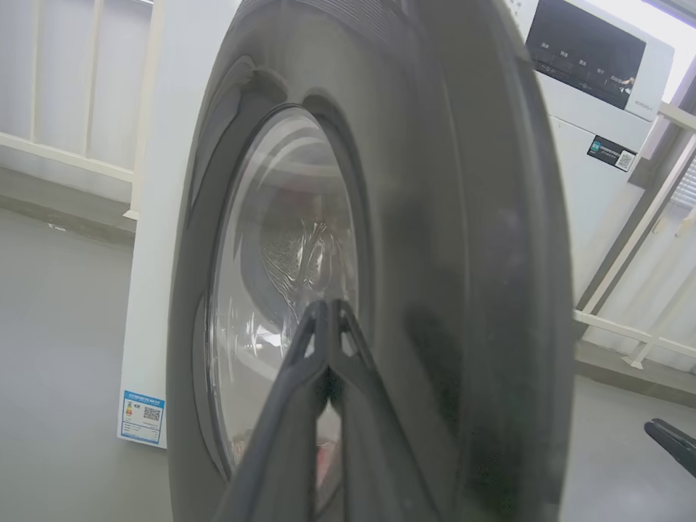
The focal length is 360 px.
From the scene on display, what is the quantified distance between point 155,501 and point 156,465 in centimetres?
6.3

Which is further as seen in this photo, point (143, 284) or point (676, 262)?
point (676, 262)

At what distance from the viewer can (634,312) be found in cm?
158.3

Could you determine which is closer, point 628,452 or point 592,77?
point 592,77

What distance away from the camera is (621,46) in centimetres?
41.5

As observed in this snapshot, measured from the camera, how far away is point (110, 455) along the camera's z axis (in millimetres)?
567

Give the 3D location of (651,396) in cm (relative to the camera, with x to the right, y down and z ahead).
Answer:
(123.6, 55.5, 146.5)

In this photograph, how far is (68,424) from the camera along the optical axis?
586mm

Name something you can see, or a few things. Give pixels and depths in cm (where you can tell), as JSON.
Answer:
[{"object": "white railing", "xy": [8, 138]}, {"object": "blue sticker", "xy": [143, 417], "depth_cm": 56.0}]

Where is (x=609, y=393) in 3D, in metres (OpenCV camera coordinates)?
(1.015, 0.516, 1.405)

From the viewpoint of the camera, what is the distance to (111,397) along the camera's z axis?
0.66 m

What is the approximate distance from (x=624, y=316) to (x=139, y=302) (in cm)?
189.5

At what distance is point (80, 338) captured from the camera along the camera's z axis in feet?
2.51

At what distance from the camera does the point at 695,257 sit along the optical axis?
145.4 cm

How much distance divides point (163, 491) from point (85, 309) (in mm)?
545

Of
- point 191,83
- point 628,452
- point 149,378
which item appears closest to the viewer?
point 191,83

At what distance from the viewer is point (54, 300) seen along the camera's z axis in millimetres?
840

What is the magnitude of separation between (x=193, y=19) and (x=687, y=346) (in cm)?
217.1
